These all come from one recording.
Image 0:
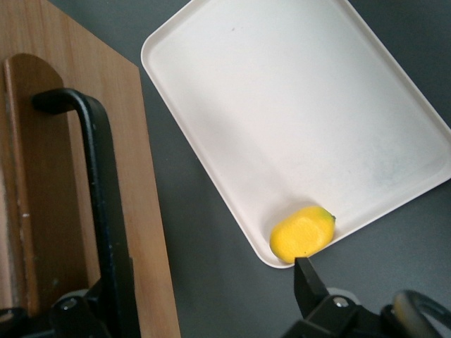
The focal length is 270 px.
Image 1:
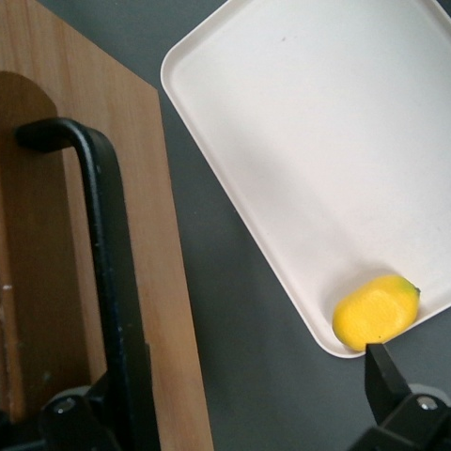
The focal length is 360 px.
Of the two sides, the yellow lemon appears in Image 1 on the right.
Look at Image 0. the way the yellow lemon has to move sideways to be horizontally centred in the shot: left.
